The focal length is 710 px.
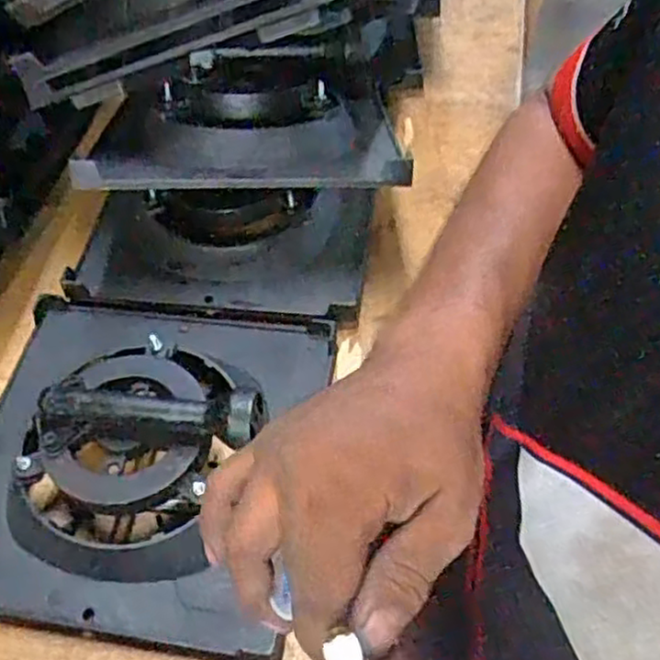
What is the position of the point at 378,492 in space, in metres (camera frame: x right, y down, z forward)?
(0.017, 0.058, 0.250)

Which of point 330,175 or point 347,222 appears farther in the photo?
point 347,222

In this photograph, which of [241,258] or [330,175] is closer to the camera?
[330,175]

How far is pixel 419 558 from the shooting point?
0.816 feet

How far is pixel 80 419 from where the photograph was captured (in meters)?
0.534

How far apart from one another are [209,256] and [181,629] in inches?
14.14

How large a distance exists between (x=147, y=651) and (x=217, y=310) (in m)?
0.322

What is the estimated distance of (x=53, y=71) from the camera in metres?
0.599

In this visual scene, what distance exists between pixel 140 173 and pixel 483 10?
0.639 m

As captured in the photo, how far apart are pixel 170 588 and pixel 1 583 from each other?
5.22 inches

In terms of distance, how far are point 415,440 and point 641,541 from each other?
80 millimetres

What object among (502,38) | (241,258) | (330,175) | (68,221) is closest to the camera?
(330,175)

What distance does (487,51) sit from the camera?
3.140 feet

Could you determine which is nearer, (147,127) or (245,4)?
(245,4)

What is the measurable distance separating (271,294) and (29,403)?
249 millimetres

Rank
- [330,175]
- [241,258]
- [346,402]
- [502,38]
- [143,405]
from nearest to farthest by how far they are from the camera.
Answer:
[346,402] < [143,405] < [330,175] < [241,258] < [502,38]

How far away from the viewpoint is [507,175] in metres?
0.397

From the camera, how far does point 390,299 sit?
2.329 feet

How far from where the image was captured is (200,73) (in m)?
0.688

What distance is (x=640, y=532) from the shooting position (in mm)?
234

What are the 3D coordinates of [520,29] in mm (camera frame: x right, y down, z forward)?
(254, -400, 981)

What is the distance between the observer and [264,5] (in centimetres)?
56.9

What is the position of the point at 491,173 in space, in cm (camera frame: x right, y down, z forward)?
(9.0, -8.7, 40.5)
